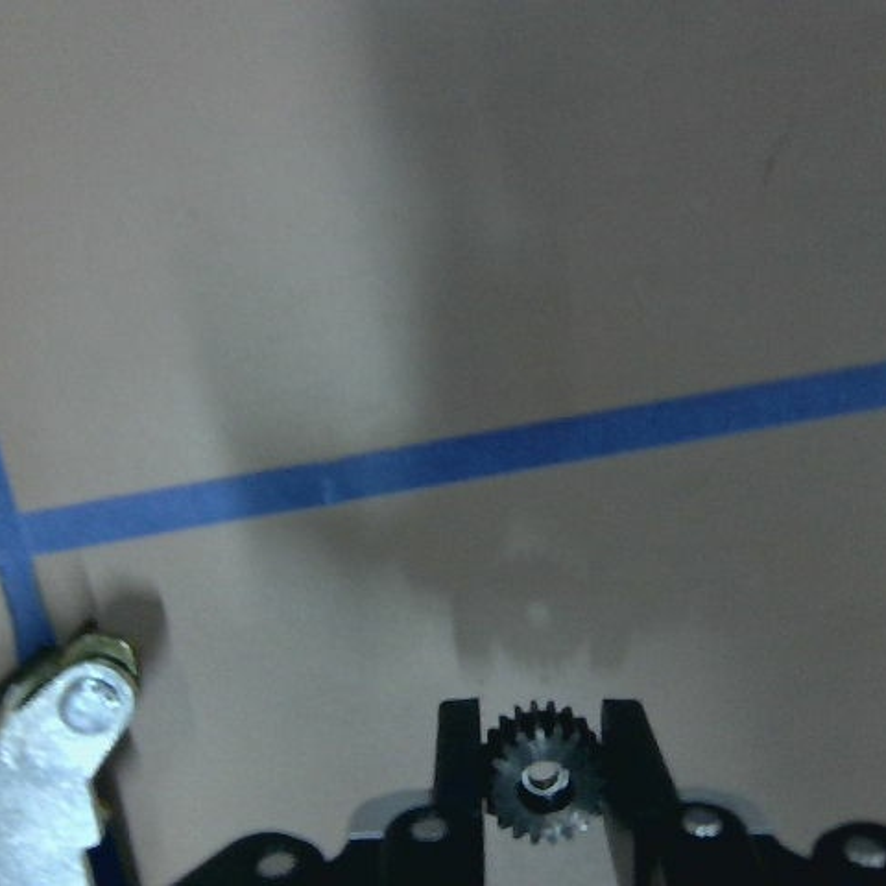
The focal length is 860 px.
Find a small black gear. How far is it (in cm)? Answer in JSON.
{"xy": [545, 789], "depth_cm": 12.8}
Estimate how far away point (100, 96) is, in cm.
16.5
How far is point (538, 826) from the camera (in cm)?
11.4
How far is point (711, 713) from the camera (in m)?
0.192
